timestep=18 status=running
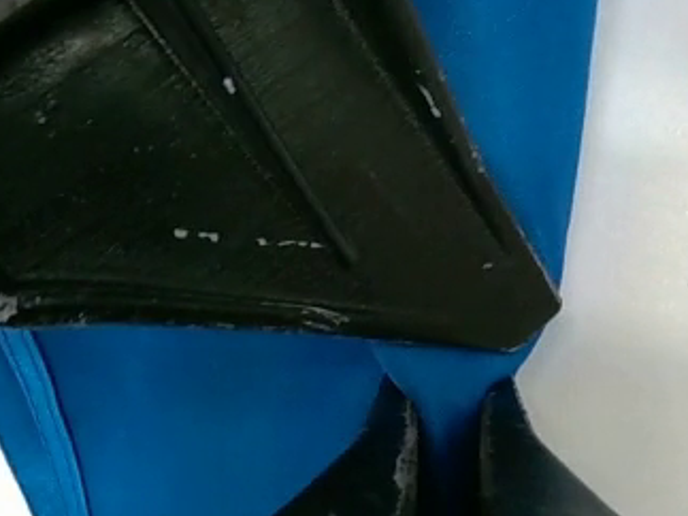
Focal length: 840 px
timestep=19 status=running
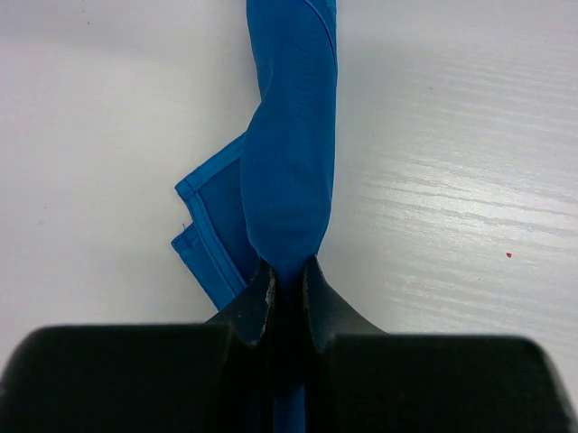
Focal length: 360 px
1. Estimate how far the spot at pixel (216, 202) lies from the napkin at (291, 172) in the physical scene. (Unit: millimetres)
52 mm
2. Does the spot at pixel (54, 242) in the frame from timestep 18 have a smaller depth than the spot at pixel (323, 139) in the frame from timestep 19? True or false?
True
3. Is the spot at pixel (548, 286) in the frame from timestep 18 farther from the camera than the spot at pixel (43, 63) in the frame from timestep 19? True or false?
False
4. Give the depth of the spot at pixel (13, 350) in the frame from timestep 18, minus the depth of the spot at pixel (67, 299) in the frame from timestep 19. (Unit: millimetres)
28 mm
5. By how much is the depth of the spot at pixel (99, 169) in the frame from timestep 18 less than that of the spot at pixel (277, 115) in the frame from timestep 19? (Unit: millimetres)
34 mm
